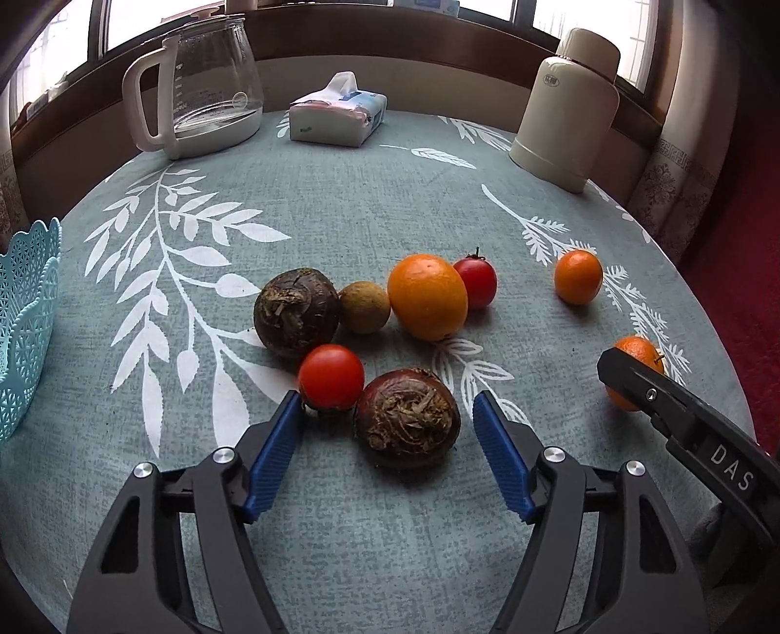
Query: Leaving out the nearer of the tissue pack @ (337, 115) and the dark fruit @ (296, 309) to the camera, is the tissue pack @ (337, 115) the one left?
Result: Yes.
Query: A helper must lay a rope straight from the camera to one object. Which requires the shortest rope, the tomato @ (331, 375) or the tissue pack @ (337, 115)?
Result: The tomato.
